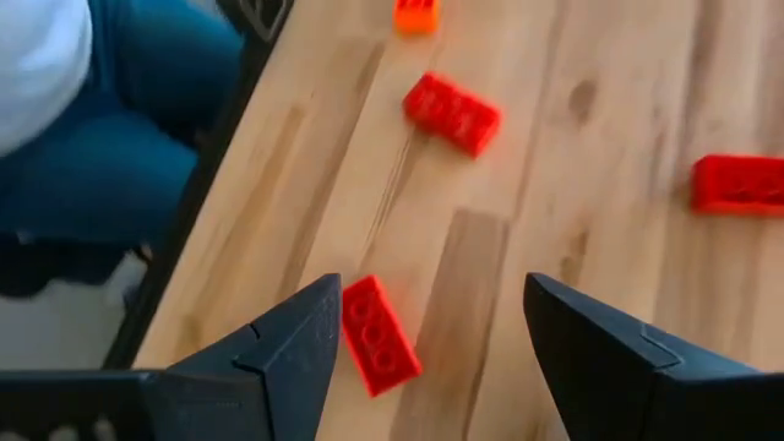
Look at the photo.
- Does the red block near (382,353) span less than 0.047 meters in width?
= yes
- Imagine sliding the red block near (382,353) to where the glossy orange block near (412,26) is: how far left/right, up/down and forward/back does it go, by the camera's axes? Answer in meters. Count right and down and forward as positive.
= 0.020, -0.227, 0.079
